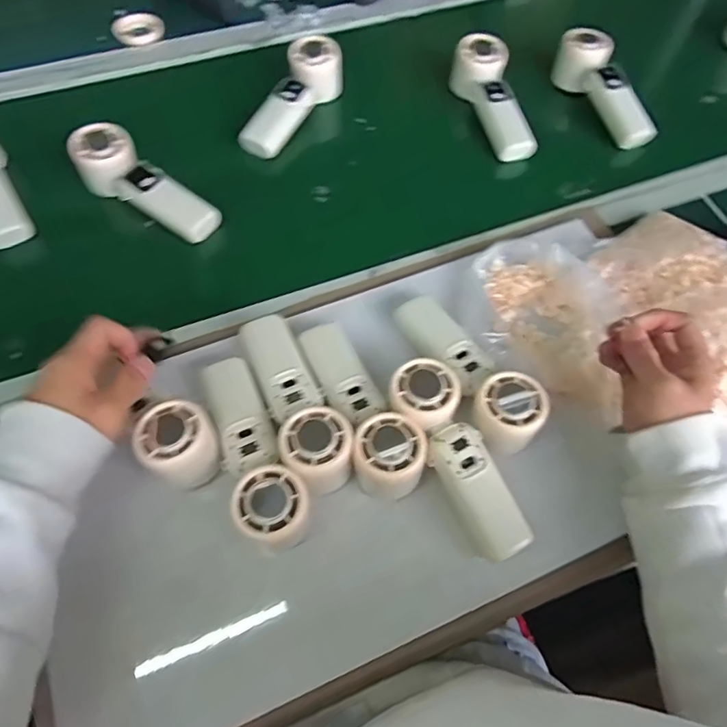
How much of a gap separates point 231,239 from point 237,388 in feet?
0.691

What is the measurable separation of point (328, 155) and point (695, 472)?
1.640 feet

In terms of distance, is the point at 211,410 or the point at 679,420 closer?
the point at 679,420

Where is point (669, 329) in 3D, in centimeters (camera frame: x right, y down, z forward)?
(24.3, -2.7, 42.3)

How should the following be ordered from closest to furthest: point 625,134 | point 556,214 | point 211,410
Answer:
point 211,410 < point 556,214 < point 625,134

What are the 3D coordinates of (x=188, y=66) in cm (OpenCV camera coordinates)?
(-21.6, -36.6, 65.6)

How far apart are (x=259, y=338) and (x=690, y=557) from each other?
38.0 centimetres

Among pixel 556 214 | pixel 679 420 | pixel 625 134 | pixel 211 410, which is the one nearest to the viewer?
pixel 679 420

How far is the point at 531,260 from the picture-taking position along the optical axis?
0.532 meters

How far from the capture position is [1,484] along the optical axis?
12.87 inches

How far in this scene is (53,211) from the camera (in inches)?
24.39

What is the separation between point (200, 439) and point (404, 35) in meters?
0.698

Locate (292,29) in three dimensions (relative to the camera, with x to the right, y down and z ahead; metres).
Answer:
(-0.097, -0.459, 0.729)

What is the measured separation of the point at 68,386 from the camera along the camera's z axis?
364mm

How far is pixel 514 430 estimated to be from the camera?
42.2cm

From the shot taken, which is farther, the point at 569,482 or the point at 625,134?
the point at 625,134

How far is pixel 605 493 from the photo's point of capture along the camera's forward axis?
17.35 inches

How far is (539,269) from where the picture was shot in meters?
0.534

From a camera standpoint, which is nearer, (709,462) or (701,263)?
(709,462)

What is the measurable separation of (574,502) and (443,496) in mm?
114

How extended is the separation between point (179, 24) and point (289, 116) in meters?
0.251

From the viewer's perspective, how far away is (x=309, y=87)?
2.092 feet

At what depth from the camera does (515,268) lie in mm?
538
